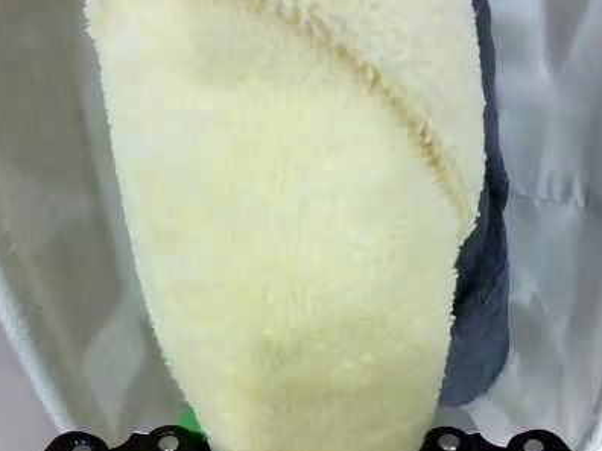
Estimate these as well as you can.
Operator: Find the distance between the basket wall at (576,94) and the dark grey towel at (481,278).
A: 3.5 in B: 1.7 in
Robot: A: 3.5 in
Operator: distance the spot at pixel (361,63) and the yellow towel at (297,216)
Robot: 1.0 in.
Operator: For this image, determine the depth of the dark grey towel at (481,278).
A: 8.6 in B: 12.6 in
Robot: A: 8.6 in
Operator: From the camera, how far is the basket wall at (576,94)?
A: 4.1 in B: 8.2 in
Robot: B: 8.2 in
